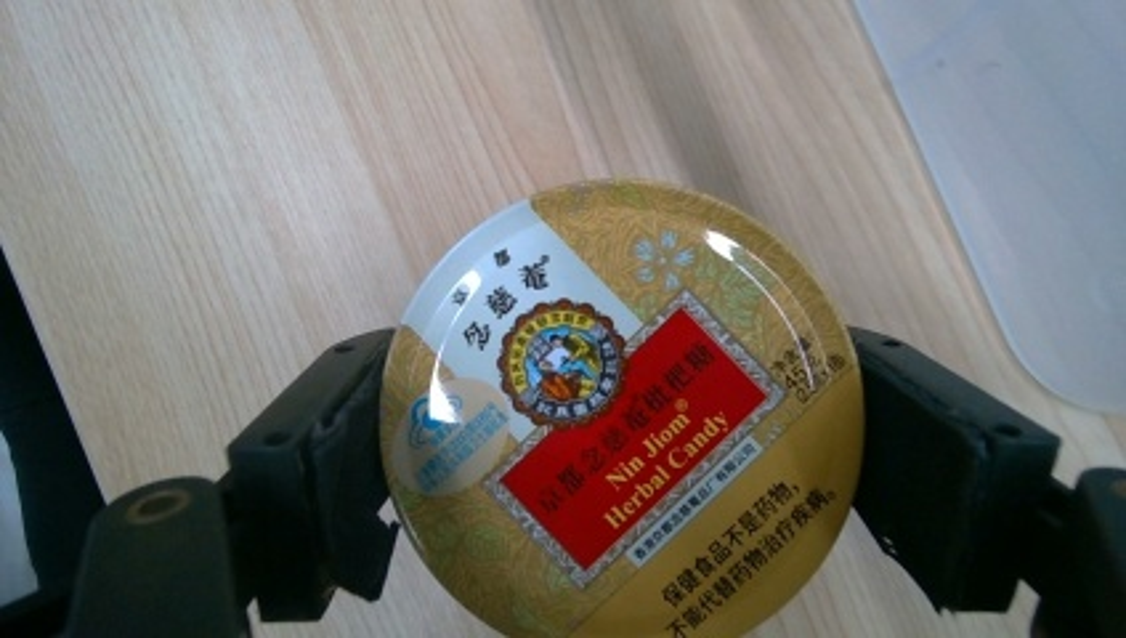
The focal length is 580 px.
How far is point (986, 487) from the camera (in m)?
0.063
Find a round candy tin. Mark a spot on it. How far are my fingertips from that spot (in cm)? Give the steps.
Where the fingertips would meet: at (607, 352), depth: about 11.2 cm
Round candy tin: at (622, 421), depth: about 7.9 cm
Ahead = object depth - fingertip depth = 7.9 - 11.2 = -3.3 cm
Right of the fingertips: about 0.0 cm
Down from the fingertips: about 0.8 cm
Straight-line distance = sqrt(ahead^2 + right^2 + down^2) = sqrt((-3.3)^2 + 0.0^2 + 0.8^2) = 3.4 cm
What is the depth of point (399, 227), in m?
0.132
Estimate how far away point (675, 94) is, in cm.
13.4
